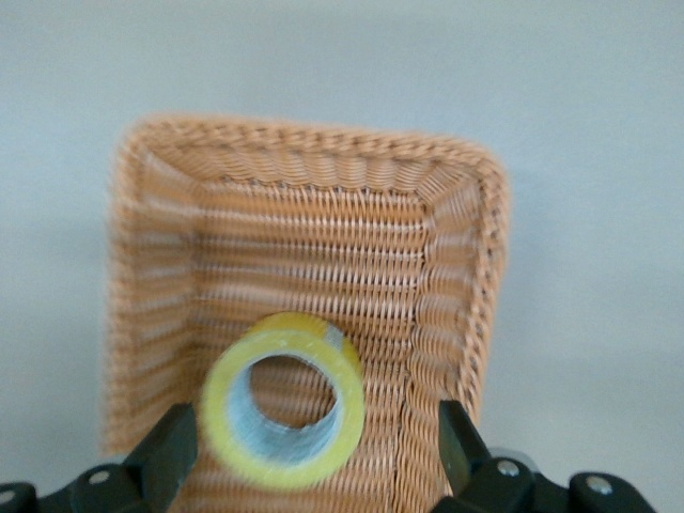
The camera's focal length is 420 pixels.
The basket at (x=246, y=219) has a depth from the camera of three hundred eleven millimetres.
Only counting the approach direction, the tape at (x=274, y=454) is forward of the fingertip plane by one hundred fifteen millimetres.
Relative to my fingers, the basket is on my left.
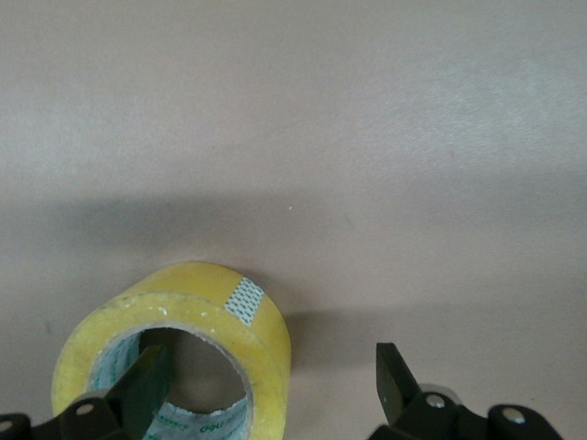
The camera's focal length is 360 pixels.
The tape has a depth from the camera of one hundred fifty-six millimetres.
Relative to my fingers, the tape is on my left.
